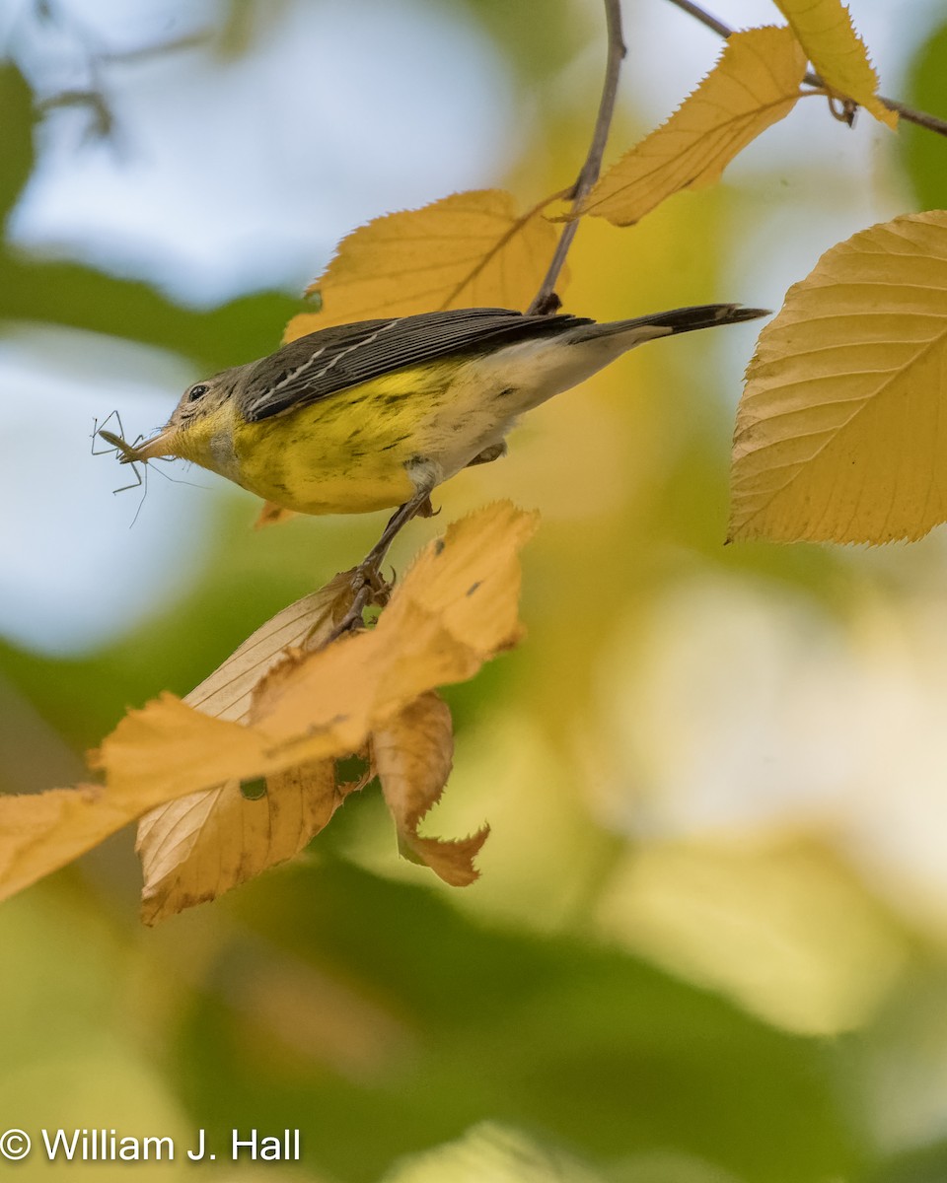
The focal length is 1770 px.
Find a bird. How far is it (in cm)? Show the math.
Location: (395, 398)
Edges: (124, 460), (764, 309)
Span in the image = sqrt((764 - 124)^2 + (460 - 309)^2) = 658 px
True span ≈ 12.2 cm
Depth = focal length * true span / span in the image = 1770 * 12.2 / 658 = 32.8 cm
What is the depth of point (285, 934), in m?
0.40
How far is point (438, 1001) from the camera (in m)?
0.38
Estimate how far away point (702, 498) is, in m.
0.42
